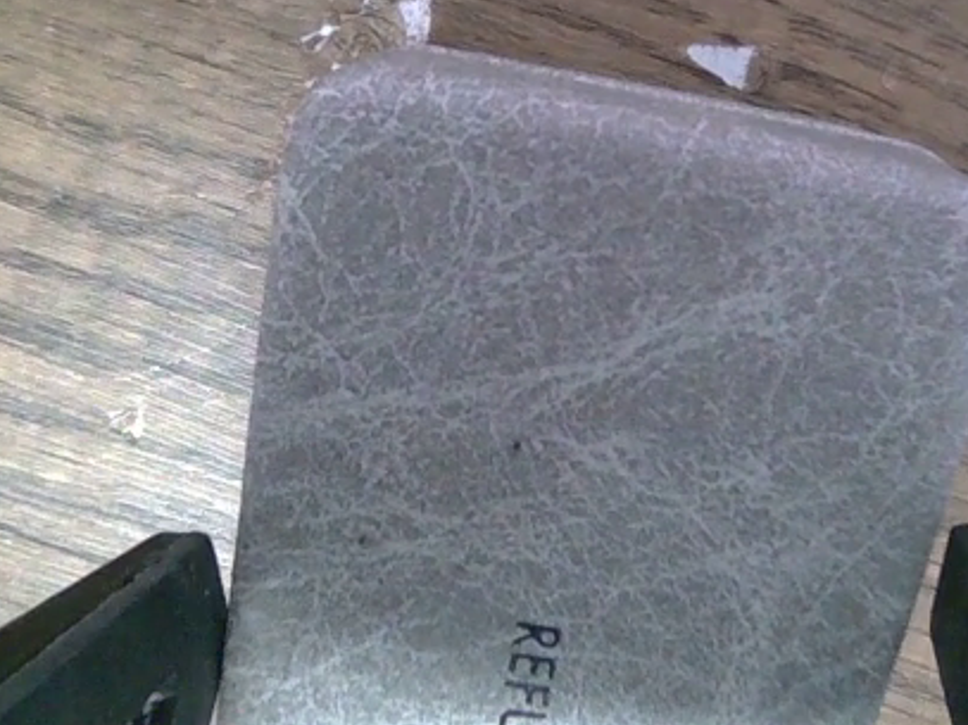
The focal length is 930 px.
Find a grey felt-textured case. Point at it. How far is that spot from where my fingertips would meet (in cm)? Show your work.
Where the fingertips would meet: pixel (579, 586), depth ≈ 9.5 cm
Grey felt-textured case: pixel (624, 357), depth ≈ 8.2 cm
Ahead = object depth - fingertip depth = 8.2 - 9.5 = -1.3 cm
Right of the fingertips ≈ 0.4 cm
Down from the fingertips ≈ -2.5 cm
Total distance = sqrt(ahead^2 + right^2 + down^2) = sqrt((-1.3)^2 + 0.4^2 + (-2.5)^2) = 2.8 cm
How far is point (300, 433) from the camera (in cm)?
8.5
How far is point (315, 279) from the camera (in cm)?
8.1
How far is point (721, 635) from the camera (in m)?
0.09
